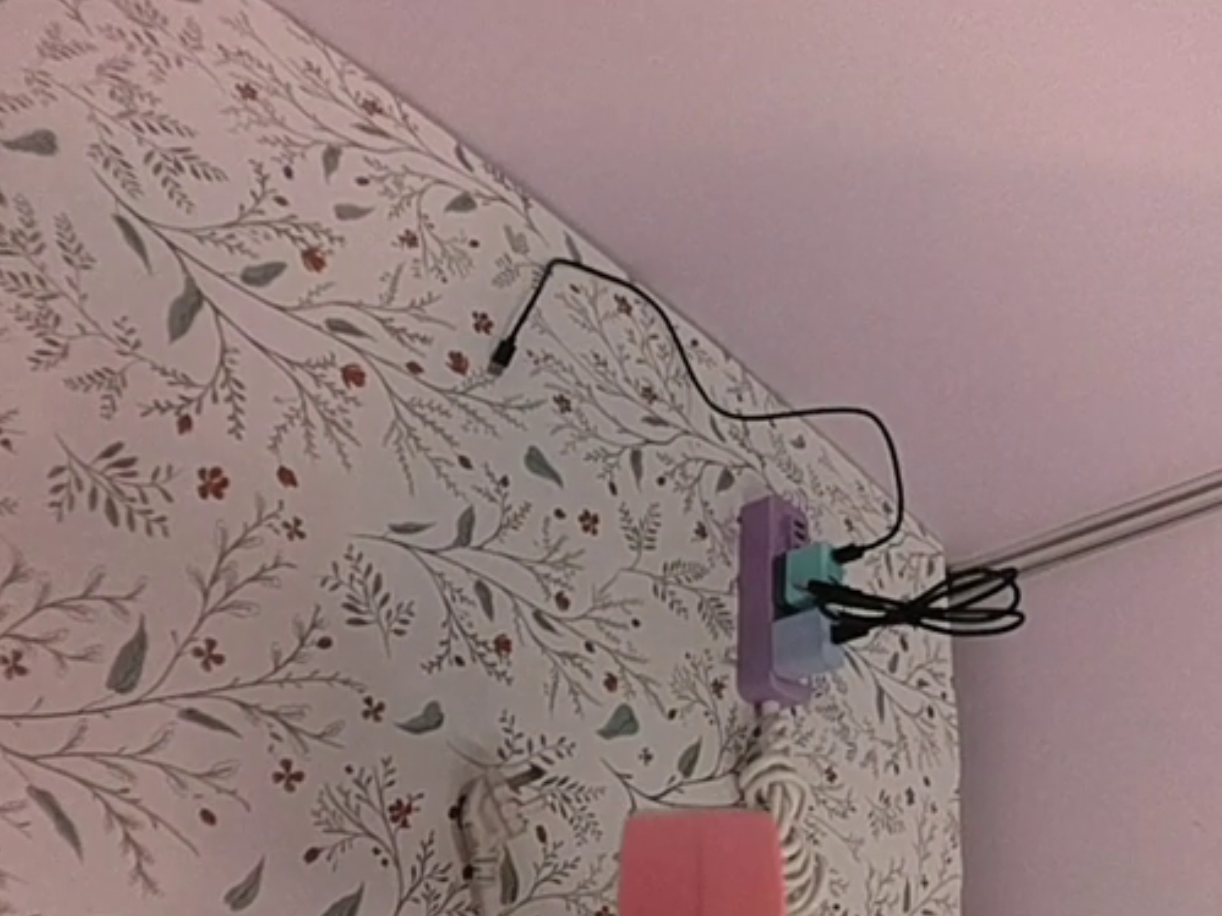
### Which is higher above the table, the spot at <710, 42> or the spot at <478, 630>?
spot at <710, 42>

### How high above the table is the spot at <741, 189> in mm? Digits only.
117

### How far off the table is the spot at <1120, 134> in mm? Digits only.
367

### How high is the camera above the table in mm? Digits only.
357

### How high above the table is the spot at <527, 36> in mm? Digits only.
97

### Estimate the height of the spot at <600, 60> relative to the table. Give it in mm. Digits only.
118

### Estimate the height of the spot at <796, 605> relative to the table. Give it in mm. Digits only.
49

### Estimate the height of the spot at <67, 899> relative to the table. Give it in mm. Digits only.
0

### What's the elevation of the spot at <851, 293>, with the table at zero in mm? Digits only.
122

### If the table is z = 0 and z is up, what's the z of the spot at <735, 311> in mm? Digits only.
35

